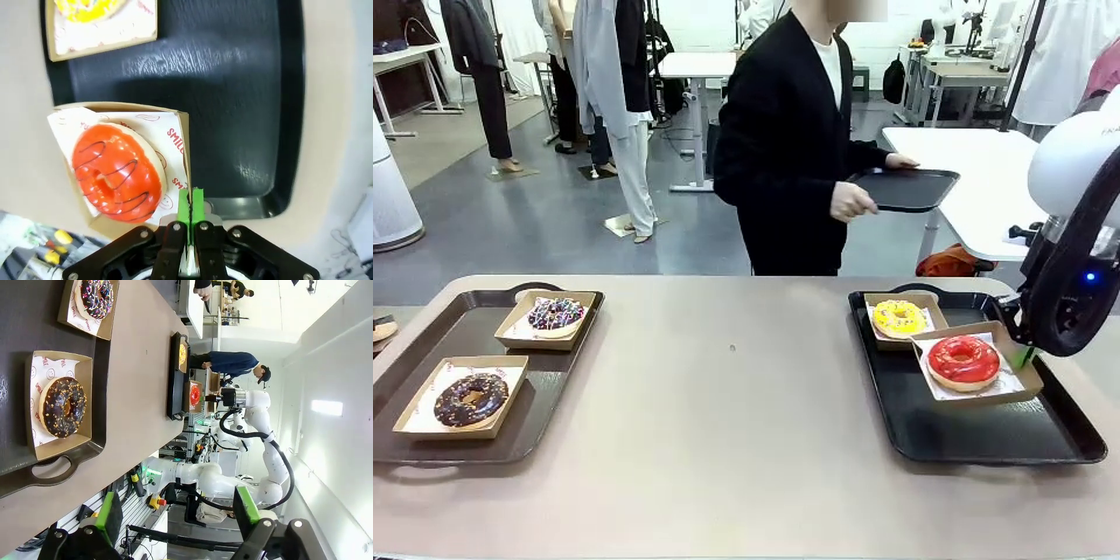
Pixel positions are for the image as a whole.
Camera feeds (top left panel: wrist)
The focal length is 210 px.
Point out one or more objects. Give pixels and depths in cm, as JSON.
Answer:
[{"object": "black tray", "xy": [233, 87], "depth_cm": 21.3}, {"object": "red donut", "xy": [117, 180], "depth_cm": 13.3}]

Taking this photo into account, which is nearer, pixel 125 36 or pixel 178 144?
pixel 178 144

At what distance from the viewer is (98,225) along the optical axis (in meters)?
0.20

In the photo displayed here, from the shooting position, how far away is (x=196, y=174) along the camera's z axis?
26.4 centimetres

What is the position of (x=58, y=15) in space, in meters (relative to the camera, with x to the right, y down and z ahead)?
(-0.146, -0.144, 0.171)

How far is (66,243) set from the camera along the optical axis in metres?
0.61

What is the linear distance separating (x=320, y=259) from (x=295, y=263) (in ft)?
7.06

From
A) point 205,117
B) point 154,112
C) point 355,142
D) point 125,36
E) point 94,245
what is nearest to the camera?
point 154,112

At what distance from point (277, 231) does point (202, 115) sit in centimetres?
22.0

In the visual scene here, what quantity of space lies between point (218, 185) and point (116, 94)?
6.63 inches

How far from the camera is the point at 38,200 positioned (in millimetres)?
356

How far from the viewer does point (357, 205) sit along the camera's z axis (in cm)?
122.2

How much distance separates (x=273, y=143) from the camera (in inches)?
9.18

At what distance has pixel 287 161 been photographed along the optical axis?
225 millimetres

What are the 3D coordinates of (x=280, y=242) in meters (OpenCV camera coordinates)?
(0.152, 0.162, 0.305)

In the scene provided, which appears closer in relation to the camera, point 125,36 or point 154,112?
point 154,112

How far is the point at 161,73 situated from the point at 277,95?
0.417ft

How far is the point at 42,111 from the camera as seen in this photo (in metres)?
0.26
